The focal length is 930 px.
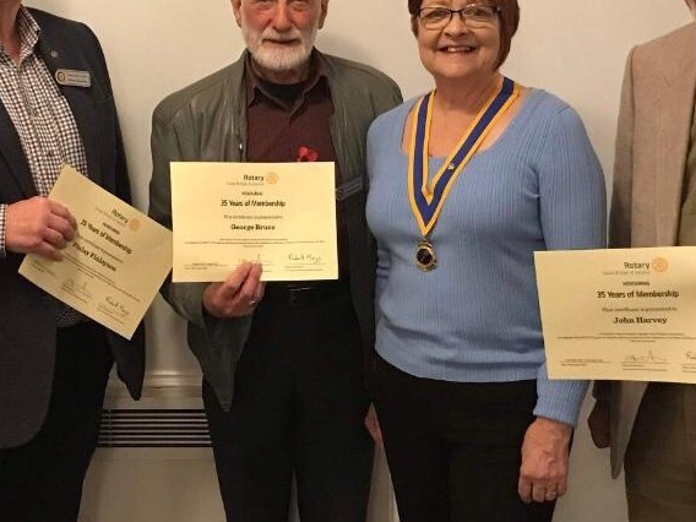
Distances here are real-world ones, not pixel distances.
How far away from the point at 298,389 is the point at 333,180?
50cm

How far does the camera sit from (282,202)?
6.01ft

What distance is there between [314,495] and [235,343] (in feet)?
1.40

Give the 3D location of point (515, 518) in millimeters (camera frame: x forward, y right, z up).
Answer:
(1745, 316, -487)

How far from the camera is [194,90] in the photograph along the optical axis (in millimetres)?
2101

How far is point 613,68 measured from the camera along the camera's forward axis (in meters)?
2.32

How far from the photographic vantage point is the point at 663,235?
1640 mm

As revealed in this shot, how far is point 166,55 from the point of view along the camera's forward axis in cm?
240

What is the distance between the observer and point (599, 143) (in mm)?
2367

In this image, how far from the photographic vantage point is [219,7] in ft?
7.77

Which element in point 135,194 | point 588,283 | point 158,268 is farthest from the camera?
point 135,194

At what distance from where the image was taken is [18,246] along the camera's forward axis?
72.7 inches

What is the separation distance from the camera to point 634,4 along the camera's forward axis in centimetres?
228

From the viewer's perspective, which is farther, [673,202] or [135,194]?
[135,194]

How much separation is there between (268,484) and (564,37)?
4.29 feet

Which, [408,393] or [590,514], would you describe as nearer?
[408,393]

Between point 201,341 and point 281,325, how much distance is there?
0.20 metres

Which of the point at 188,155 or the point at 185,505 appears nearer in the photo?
the point at 188,155

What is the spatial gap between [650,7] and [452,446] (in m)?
1.23

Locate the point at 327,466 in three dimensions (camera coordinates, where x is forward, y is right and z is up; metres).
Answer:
(2.13, -0.05, -0.47)

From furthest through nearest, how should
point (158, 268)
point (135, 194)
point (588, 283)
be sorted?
point (135, 194), point (158, 268), point (588, 283)

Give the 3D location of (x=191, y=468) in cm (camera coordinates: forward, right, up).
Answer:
(255, -43, -57)

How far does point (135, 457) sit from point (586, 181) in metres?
1.49
